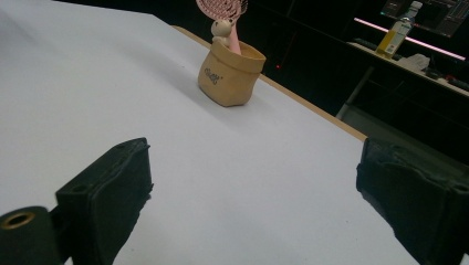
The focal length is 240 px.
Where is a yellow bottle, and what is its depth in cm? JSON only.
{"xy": [395, 36], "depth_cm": 109.9}
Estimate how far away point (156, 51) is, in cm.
43.3
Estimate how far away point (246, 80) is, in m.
0.324
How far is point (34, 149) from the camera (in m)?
0.182
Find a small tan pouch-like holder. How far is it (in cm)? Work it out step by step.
Pixel: (230, 70)
Edges: (204, 60), (254, 84)
Size in pixels = sqrt((254 - 204)^2 + (84 - 60)^2) = 55 px
Real size ≈ 7.7 cm
Depth = focal length * real size / size in pixels = 240 * 7.7 / 55 = 33.6 cm
